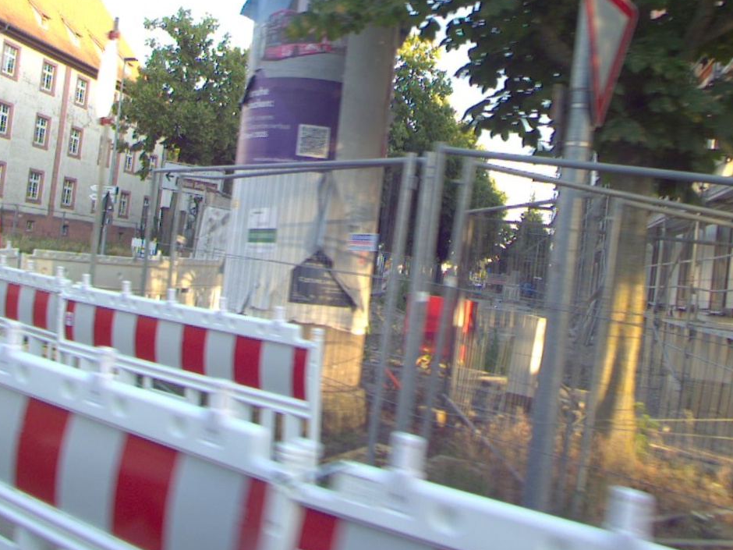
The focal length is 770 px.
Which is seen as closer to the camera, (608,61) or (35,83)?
(608,61)

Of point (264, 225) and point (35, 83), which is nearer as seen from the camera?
point (264, 225)

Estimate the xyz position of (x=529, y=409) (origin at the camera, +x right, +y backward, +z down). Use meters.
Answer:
(1.70, -8.31, 1.36)

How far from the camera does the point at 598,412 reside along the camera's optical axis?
5607 mm

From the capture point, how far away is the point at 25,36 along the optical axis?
43.0 metres

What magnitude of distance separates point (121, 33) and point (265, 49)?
1.32 meters

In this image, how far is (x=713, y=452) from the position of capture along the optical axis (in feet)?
31.1

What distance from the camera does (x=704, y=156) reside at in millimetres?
5453

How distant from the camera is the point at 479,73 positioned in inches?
226

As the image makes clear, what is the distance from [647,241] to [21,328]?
4.49 m

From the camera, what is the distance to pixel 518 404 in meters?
8.24

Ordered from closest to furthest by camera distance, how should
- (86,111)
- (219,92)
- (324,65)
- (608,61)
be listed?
(608,61), (324,65), (219,92), (86,111)

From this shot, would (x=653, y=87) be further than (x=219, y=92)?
No

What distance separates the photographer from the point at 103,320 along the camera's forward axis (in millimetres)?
4608

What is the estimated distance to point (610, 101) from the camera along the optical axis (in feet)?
13.7

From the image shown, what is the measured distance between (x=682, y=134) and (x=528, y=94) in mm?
1187

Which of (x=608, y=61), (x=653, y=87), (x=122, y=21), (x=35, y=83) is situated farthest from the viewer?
(x=35, y=83)

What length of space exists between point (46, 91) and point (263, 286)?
149 feet

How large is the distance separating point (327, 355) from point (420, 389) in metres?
2.26

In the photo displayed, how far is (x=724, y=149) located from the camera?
5.53 meters

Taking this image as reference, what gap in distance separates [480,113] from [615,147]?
103 centimetres

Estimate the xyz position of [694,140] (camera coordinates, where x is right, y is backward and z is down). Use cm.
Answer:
(221, -530, -87)

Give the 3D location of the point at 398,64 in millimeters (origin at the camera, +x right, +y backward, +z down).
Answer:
(282, -6934, -1835)
